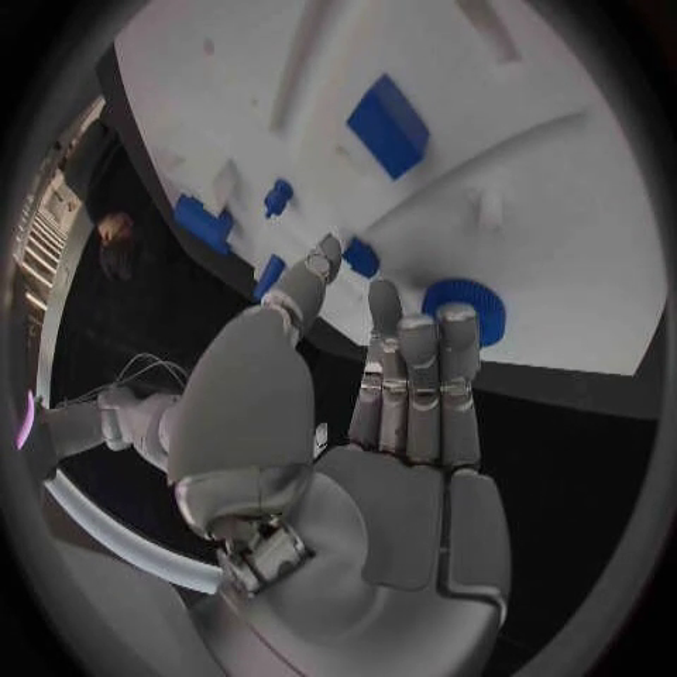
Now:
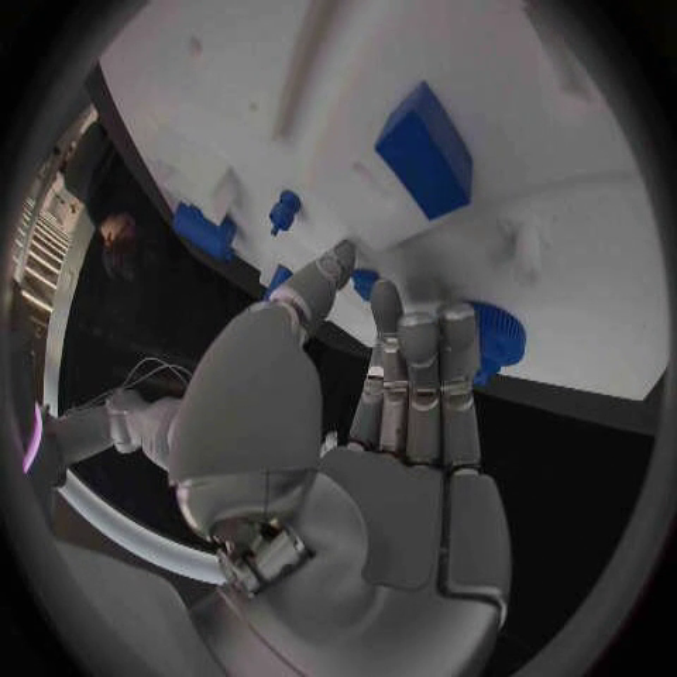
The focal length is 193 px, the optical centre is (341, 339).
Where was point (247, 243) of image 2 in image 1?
[243, 236]
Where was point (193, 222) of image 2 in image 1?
[193, 214]
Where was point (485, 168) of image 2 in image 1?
[443, 139]
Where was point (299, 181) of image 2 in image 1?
[291, 169]
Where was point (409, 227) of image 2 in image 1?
[387, 202]
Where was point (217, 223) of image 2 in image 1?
[216, 215]
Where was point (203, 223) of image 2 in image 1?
[203, 215]
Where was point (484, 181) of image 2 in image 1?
[443, 150]
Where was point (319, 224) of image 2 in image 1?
[309, 211]
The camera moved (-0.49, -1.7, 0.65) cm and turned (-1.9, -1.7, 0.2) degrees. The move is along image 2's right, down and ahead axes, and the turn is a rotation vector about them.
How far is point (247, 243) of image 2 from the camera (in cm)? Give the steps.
Same point in image 1: (243, 236)
Lens distortion: too large to triangulate
Estimated depth ≈ 19.1 cm
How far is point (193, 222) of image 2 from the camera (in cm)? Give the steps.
Same point in image 1: (193, 214)
Lens distortion: too large to triangulate
Estimated depth ≈ 13.5 cm
